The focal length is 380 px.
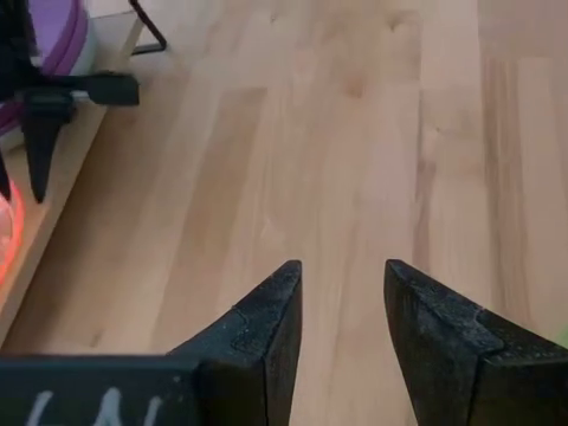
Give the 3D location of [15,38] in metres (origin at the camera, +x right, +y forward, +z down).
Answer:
(-0.155, 0.232, -0.101)

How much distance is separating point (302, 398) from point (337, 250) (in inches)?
3.85

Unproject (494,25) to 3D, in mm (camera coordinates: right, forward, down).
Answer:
(176, 308, -157)

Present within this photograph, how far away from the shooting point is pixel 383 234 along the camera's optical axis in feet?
0.856

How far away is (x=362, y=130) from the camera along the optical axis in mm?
305

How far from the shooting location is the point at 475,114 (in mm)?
278

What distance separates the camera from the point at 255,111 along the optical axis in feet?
1.162

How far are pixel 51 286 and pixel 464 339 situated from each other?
36.5 centimetres

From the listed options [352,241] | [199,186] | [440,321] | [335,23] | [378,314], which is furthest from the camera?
[335,23]

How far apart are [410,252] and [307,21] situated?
26.5 centimetres

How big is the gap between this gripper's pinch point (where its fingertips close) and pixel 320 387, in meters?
0.152

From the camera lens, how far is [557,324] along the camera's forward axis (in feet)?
0.666

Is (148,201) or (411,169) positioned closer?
(411,169)

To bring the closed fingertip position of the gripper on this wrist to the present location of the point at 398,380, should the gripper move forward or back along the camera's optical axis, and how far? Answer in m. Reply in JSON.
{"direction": "forward", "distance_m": 0.111}

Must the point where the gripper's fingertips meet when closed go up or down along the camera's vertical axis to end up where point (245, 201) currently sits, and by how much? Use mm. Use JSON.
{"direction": "up", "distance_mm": 29}

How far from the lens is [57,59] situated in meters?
0.317

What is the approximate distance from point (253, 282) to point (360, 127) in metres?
0.149

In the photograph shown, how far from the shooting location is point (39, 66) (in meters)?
0.273

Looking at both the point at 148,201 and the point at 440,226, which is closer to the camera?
the point at 440,226

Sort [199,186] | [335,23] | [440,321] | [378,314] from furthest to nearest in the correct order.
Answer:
1. [335,23]
2. [199,186]
3. [378,314]
4. [440,321]

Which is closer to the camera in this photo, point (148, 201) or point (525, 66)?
point (525, 66)

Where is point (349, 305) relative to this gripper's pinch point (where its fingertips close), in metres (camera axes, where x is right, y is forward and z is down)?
(0.025, 0.140, 0.041)

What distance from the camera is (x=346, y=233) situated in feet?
0.889

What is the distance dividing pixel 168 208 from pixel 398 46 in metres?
0.246

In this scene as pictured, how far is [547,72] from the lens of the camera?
27.3cm

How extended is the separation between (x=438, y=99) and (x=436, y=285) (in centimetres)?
25.0

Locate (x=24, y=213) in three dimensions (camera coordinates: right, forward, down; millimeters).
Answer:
(-211, 325, 1)
